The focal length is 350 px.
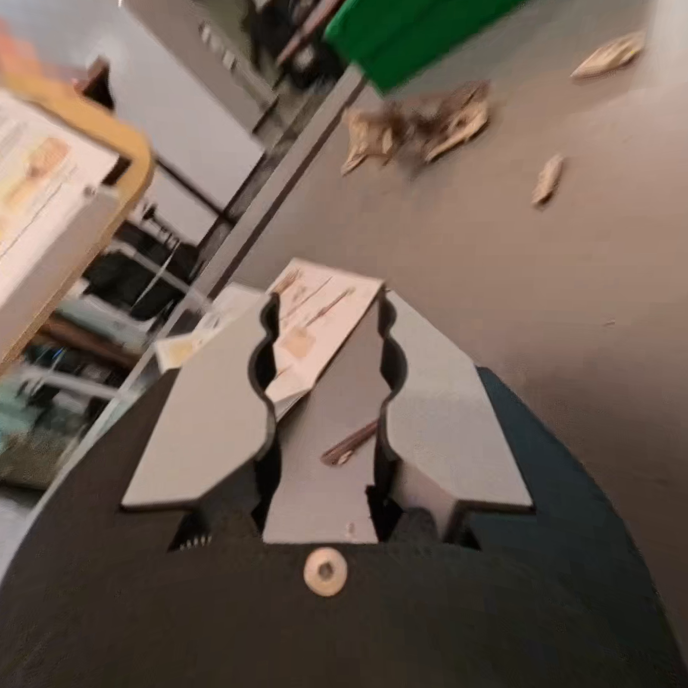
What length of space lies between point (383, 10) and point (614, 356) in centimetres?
44.1

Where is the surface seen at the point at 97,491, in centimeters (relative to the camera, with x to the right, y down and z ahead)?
(-4.5, 2.7, 6.3)

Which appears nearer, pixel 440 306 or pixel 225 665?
pixel 225 665

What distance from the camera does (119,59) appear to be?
3454 mm

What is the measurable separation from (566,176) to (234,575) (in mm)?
226

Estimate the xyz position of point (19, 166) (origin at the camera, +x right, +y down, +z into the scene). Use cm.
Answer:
(-30.1, -16.7, 30.3)

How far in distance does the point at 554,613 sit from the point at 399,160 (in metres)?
0.353

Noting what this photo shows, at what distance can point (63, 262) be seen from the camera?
0.278 metres

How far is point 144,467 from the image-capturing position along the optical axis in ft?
0.220

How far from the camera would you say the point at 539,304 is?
15.9 centimetres

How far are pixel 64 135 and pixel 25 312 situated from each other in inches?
6.80

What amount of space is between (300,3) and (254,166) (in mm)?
2506

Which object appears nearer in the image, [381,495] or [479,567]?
[479,567]

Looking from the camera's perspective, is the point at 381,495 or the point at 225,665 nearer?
the point at 225,665

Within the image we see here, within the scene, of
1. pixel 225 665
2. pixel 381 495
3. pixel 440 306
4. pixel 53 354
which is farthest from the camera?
pixel 53 354

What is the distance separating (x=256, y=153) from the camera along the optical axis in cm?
451.8

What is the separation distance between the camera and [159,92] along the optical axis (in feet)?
12.238

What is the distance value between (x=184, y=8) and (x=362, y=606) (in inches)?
250.55

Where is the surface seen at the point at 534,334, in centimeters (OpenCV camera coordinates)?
(8.3, -0.5, 15.4)

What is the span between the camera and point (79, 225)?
0.903 ft

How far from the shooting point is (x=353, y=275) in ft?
0.903

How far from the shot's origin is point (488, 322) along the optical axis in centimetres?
17.2

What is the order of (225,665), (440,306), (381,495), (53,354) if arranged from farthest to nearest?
(53,354) > (440,306) > (381,495) > (225,665)
